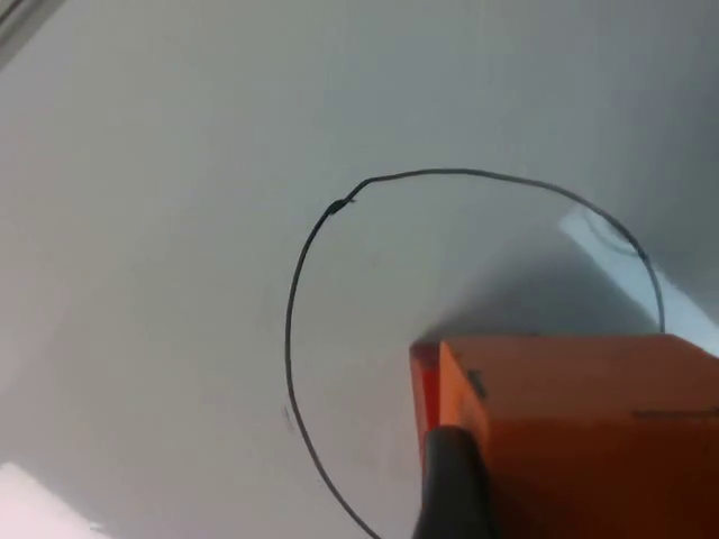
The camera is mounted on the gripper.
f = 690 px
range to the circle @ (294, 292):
0.252 meters.
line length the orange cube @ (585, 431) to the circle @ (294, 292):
0.160 meters.
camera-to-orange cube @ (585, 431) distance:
0.105 meters.
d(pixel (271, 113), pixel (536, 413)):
0.179 meters.
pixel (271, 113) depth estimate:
0.254 meters.
